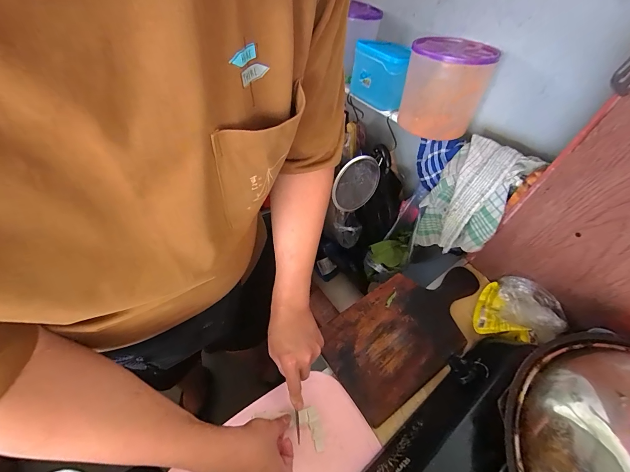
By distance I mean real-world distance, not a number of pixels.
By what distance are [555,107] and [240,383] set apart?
1.18m

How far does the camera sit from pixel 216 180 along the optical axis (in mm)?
246

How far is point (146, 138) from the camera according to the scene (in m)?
0.19

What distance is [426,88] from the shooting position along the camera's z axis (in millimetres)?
515

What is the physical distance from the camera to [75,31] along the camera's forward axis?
15.0 cm

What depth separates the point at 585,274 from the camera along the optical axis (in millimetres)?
464

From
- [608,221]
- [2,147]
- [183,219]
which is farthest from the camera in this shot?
[608,221]

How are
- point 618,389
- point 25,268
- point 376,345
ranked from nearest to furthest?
point 25,268, point 618,389, point 376,345

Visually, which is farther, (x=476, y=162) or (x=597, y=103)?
(x=476, y=162)

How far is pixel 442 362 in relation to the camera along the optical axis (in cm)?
51.0

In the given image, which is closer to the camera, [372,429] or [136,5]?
[136,5]

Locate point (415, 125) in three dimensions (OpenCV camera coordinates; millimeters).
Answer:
(187, -206, 550)

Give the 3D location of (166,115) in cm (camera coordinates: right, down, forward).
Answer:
(-9.6, -7.7, 19.0)

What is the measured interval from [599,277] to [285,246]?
1.565 feet

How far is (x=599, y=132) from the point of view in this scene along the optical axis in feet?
1.18

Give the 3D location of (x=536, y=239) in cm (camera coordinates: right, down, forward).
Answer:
(37.6, 0.5, 50.4)

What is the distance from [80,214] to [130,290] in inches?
3.11

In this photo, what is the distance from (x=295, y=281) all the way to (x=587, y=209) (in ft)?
1.40

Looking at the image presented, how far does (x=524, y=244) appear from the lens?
529 mm

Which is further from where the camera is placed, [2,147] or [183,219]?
[183,219]

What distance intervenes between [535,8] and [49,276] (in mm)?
682

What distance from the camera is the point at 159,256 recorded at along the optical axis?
0.25m

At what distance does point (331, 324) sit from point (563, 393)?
13.33 inches
